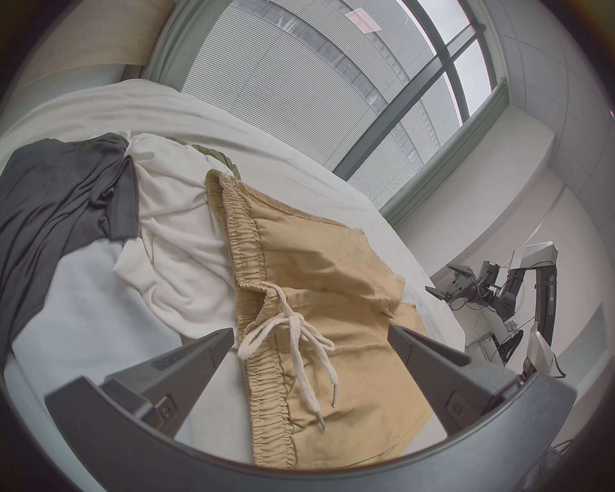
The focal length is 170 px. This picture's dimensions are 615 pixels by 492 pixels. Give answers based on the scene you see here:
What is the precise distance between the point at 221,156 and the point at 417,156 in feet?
6.27

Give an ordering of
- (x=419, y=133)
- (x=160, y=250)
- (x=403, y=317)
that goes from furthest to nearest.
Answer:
1. (x=419, y=133)
2. (x=403, y=317)
3. (x=160, y=250)

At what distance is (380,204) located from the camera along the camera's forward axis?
178.0 cm

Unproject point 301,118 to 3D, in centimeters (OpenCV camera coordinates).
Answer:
(-3.6, -90.9, 100.4)

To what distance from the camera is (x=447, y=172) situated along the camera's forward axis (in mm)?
1500

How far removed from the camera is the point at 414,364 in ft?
0.20

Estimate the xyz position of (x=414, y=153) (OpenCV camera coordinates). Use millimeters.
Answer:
(1090, -945, 1368)

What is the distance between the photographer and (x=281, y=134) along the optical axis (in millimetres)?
1038

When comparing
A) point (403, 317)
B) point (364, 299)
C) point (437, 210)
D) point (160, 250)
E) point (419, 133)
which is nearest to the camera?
point (160, 250)

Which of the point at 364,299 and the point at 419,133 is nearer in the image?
the point at 364,299

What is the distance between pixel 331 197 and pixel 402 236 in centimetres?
172.6

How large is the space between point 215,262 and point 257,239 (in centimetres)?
4.4

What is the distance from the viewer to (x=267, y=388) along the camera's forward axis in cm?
10.0

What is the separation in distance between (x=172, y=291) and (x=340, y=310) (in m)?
0.20

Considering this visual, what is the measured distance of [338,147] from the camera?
1.26m

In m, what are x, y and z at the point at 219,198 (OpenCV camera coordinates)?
(-0.093, -0.051, 0.162)

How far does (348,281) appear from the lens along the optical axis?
205 millimetres

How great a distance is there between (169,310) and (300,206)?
0.34 meters

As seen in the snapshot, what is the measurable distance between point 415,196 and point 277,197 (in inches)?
76.84

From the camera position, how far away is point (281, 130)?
1020mm

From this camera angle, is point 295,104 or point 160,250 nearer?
point 160,250

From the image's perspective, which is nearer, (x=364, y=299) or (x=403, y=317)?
(x=364, y=299)

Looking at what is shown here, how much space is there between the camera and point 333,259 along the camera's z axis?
0.634 ft
